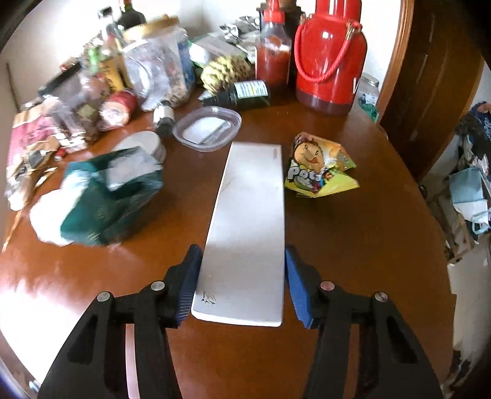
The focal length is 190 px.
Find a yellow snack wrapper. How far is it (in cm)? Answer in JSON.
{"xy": [319, 169], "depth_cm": 16.2}
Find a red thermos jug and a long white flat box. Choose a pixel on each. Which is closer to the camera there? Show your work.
Red thermos jug: at (330, 58), depth ≈ 17.3 cm
Long white flat box: at (249, 233), depth ≈ 11.6 cm
Comparison: 11.6 < 17.3
Closer: long white flat box
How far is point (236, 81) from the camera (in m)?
0.25
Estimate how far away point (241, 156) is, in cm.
16.0
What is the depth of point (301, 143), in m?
0.17
